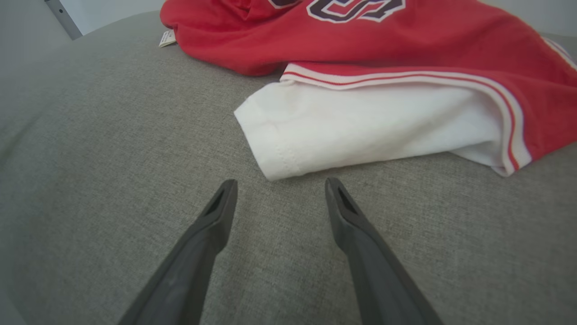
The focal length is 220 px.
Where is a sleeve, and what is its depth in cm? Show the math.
Location: (361, 131)
Opposite edges: (243, 131), (503, 126)
Apparent span = √((503 − 243)² + (131 − 126)²) = 260 px
True span ≈ 13.8 cm
Depth = focal length × true span / apparent span = 220 × 13.8 / 260 = 11.7 cm
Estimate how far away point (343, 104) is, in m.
0.13
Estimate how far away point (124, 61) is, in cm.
24.1
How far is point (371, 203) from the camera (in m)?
0.11
